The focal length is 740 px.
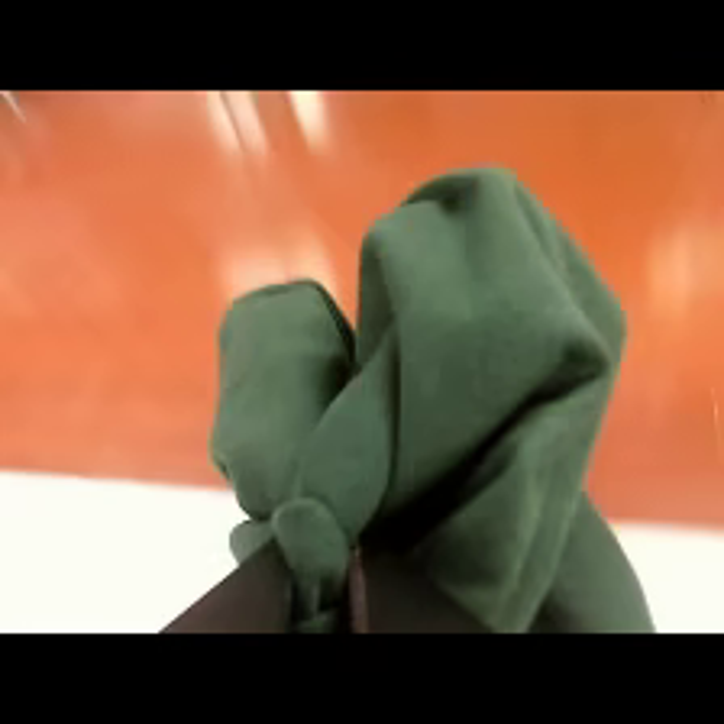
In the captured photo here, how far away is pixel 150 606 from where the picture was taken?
0.651 metres

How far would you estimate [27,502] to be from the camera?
28.95 inches

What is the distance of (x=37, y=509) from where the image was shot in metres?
0.730

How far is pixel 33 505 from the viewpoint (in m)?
0.732

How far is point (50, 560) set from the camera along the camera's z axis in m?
0.695

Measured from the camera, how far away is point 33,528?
718mm

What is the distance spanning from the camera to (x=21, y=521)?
72.4cm
